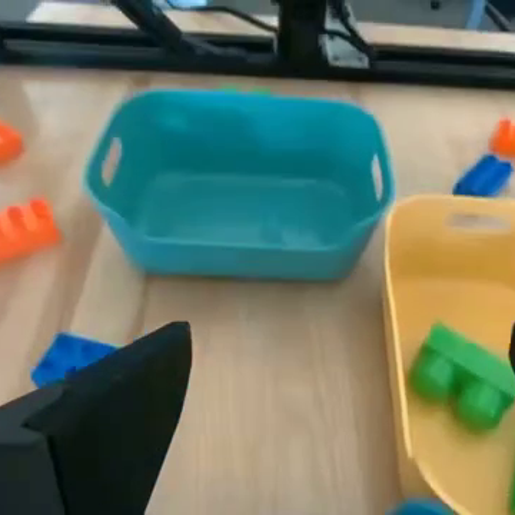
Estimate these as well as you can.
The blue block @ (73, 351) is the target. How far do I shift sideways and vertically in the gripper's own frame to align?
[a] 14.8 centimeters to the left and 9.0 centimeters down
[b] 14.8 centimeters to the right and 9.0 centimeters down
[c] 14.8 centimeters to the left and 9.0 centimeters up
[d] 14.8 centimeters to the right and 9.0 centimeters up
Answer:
[a] 14.8 centimeters to the left and 9.0 centimeters down
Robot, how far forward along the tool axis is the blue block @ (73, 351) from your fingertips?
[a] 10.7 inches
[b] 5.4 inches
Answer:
[b] 5.4 inches
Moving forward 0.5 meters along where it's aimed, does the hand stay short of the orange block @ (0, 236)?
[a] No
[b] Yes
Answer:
[a] No
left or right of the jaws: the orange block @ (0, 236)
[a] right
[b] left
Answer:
[b] left
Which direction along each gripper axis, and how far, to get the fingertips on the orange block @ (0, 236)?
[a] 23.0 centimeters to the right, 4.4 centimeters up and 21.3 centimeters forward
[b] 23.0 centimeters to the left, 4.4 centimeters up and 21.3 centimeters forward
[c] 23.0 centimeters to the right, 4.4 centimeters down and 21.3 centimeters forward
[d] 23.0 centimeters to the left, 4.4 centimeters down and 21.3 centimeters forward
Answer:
[d] 23.0 centimeters to the left, 4.4 centimeters down and 21.3 centimeters forward
